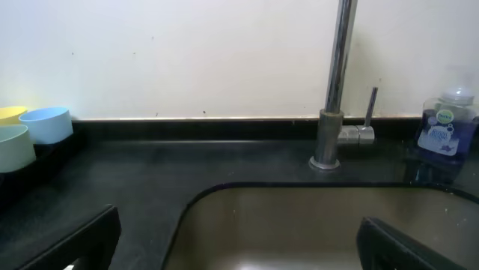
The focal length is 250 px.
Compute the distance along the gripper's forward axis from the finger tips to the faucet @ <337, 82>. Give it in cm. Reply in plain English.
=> The approach-axis offset between the TCP and the faucet @ <337, 82> is 28.3 centimetres.
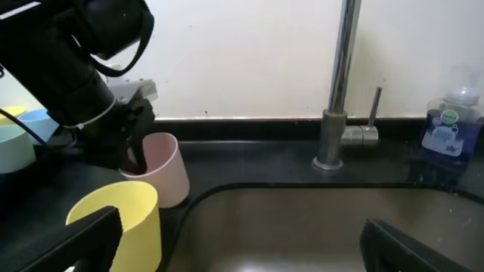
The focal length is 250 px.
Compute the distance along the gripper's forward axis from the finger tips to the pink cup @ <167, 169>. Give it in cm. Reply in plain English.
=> The approach-axis offset between the TCP and the pink cup @ <167, 169> is 16.9 centimetres.
